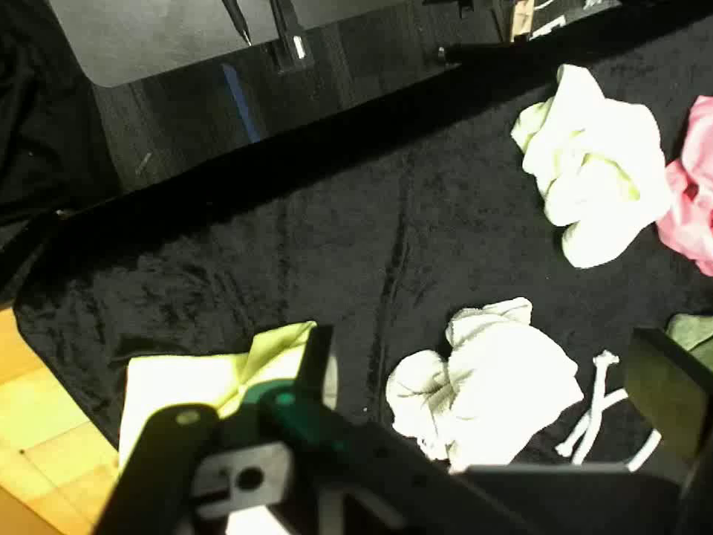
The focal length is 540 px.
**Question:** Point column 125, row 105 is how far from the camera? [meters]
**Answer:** 1.365

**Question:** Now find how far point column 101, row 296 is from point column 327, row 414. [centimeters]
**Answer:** 48.2

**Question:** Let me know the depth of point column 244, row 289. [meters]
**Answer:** 0.564

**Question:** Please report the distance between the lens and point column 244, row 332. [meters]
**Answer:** 0.582

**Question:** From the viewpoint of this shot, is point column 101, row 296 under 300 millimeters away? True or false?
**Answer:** False.

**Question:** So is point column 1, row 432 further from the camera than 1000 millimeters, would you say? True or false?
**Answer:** False.

